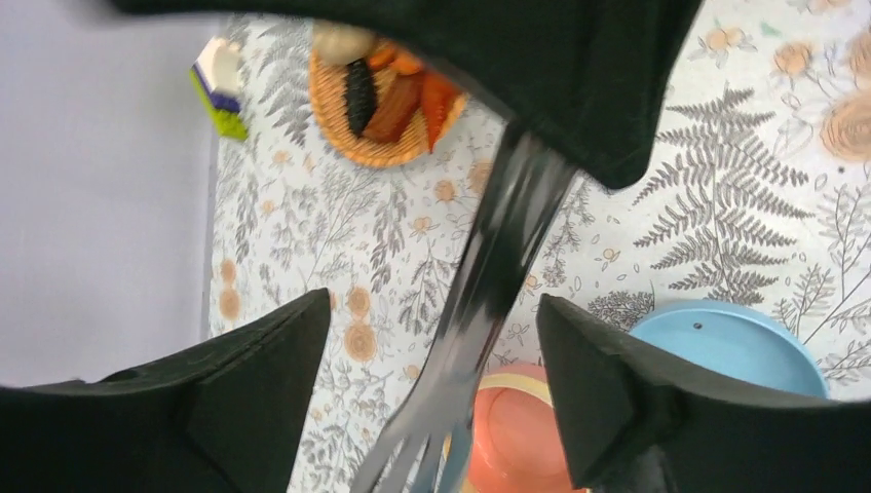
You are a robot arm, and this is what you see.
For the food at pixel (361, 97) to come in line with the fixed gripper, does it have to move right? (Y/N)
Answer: Y
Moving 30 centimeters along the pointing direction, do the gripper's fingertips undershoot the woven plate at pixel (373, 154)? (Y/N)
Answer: N
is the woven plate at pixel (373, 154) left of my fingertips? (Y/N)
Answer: Y
